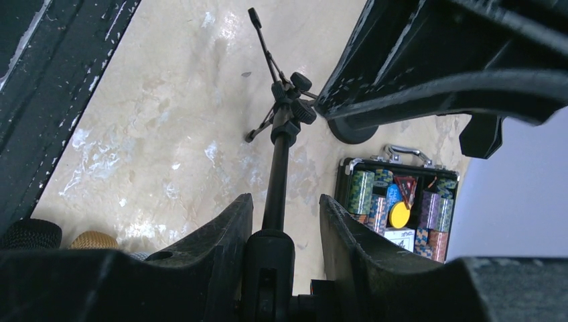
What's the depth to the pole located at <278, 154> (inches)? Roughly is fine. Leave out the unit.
8
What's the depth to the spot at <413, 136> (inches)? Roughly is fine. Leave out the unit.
22
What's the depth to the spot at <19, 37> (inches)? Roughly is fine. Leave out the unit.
10
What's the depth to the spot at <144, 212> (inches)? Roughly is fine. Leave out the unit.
13
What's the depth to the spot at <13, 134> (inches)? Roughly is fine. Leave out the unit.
11
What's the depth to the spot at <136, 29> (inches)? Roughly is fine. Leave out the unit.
13
